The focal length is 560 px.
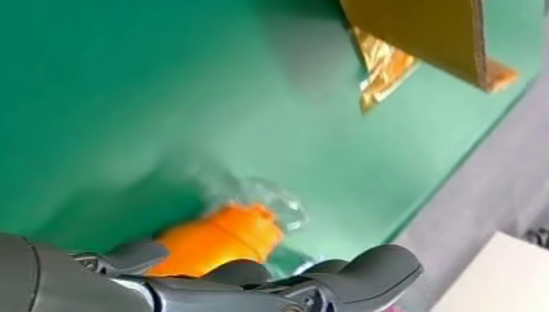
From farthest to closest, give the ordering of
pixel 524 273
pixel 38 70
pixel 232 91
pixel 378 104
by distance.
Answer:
pixel 524 273, pixel 378 104, pixel 232 91, pixel 38 70

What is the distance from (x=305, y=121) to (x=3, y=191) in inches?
9.79

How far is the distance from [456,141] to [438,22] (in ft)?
1.232

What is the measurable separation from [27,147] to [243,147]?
166mm

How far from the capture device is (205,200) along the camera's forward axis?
1.318 ft

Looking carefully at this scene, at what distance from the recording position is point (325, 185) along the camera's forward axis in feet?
1.712

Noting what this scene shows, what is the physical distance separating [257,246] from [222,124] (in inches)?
3.40

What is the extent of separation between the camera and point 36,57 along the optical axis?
0.266m

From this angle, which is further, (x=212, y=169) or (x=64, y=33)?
(x=212, y=169)

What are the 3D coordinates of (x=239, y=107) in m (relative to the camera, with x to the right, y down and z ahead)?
(-0.025, -0.034, 0.391)

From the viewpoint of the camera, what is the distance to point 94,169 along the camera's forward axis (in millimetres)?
316

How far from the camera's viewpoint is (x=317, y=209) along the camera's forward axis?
527 millimetres

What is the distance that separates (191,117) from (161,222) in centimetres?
7.5

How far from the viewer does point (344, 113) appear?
49.9cm

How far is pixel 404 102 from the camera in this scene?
1.894ft

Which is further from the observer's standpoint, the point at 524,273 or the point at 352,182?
the point at 524,273

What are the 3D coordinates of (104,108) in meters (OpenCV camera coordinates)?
(-0.095, -0.026, 0.307)

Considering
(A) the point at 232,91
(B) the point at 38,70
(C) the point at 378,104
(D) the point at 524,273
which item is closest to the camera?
(B) the point at 38,70

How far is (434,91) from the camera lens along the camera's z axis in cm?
62.4

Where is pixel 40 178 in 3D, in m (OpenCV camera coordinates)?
(-0.125, 0.012, 0.292)

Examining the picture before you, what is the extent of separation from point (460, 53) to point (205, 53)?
172 mm

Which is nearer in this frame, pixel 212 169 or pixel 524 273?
pixel 212 169

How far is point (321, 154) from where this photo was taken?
1.628 feet
